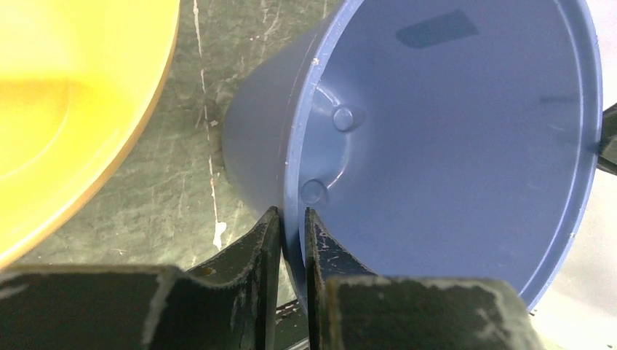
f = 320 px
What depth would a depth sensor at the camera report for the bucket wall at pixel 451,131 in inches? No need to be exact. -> 11 inches
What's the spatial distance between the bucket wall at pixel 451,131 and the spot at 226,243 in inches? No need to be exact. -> 11 inches
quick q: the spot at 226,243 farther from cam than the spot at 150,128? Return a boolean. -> True
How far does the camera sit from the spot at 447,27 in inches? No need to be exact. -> 9 inches
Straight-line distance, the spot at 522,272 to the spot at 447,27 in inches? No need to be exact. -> 7 inches
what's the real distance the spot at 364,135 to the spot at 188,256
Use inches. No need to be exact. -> 9 inches
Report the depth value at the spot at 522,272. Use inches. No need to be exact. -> 9 inches
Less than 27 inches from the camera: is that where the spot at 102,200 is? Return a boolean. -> True
